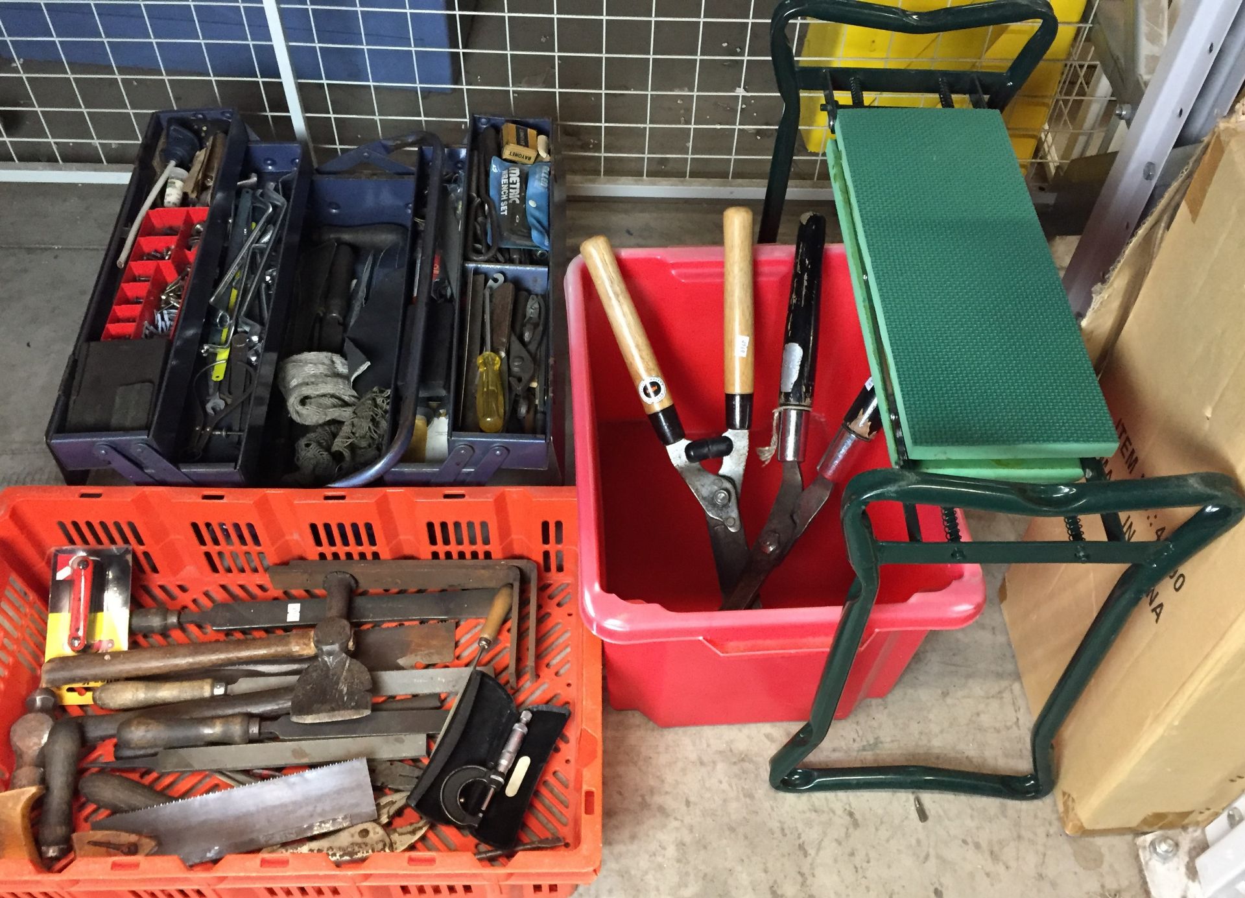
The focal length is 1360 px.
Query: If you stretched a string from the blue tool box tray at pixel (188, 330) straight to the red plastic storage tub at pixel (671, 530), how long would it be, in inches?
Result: 23.6 in
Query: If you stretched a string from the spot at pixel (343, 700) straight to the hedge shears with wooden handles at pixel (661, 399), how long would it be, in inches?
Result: 17.7 in
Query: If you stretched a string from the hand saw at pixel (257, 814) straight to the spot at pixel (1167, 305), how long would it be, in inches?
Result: 38.7 in
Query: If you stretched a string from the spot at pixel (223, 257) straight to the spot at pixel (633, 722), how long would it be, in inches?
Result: 29.5 in
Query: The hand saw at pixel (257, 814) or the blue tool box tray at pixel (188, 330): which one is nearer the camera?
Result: The hand saw
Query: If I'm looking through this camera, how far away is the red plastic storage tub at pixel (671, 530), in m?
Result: 1.603 m
